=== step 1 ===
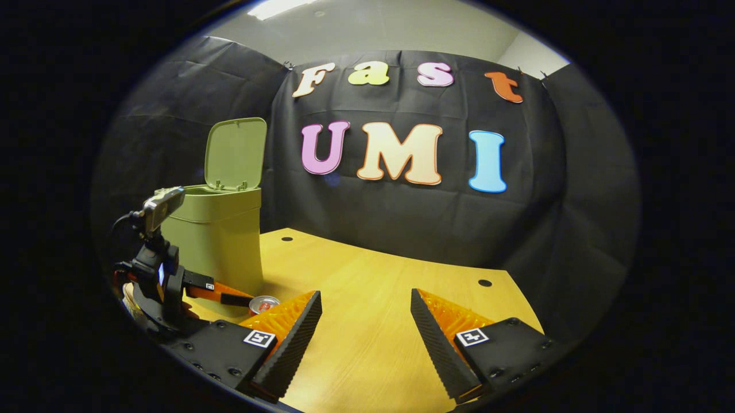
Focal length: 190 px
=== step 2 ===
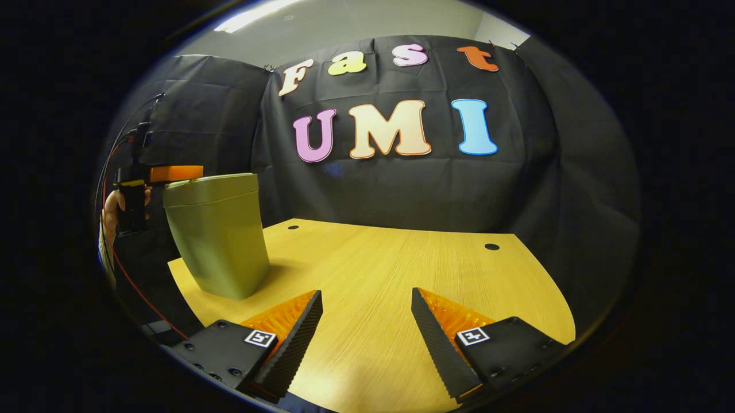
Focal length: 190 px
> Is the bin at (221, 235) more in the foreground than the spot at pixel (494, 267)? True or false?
True.
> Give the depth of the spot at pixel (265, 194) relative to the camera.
99.4 centimeters.
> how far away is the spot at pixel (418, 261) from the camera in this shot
44.6 centimeters.
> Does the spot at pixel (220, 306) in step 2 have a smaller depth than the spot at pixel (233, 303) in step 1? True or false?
False.
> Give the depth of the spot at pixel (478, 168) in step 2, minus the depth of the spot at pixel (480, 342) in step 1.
51.6 centimeters.
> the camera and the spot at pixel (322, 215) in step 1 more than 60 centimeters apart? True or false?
True.
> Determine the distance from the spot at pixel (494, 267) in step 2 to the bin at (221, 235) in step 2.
57.9 centimeters.
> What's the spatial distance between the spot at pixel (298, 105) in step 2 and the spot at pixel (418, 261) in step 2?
105.8 centimeters.
